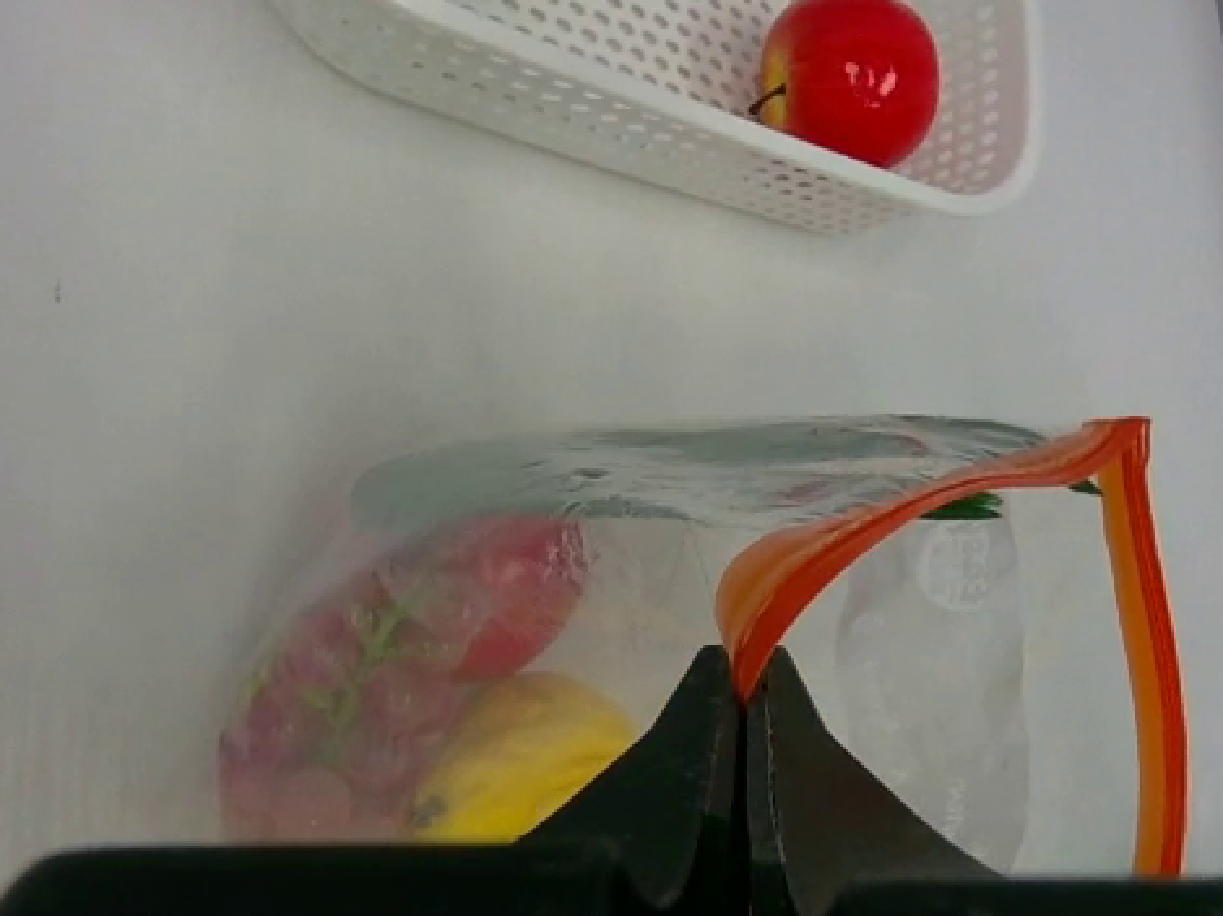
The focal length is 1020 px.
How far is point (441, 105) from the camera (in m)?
0.377
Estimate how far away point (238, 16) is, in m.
0.352
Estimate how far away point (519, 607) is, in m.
0.318
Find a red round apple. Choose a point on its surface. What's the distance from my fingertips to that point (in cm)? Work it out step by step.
Where the fingertips would meet: at (743, 674), depth ~ 14.9 cm
Red round apple: at (849, 74), depth ~ 43.7 cm
Ahead = object depth - fingertip depth = 43.7 - 14.9 = 28.8 cm
Right of the fingertips ~ 4.8 cm
Down from the fingertips ~ -22.2 cm
Total distance = sqrt(ahead**2 + right**2 + down**2) = sqrt(28.8**2 + 4.8**2 + (-22.2)**2) = 36.7 cm
